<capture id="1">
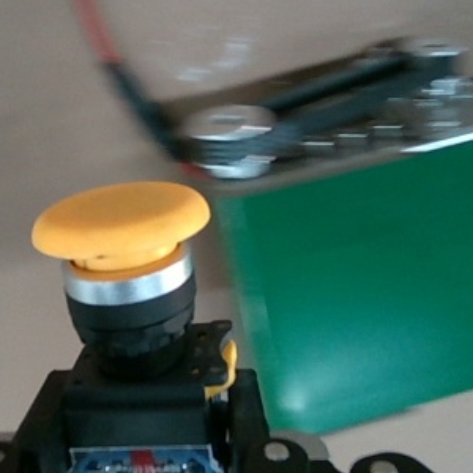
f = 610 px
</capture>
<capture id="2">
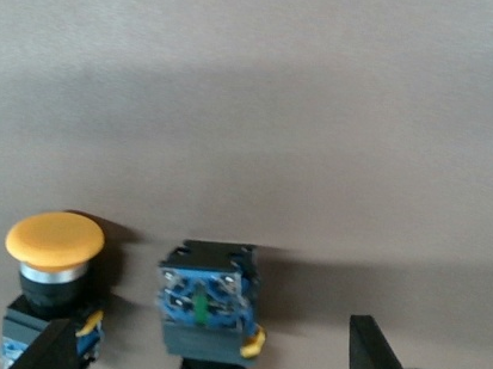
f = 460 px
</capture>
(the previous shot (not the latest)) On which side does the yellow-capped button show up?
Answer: left
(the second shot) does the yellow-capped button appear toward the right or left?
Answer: left
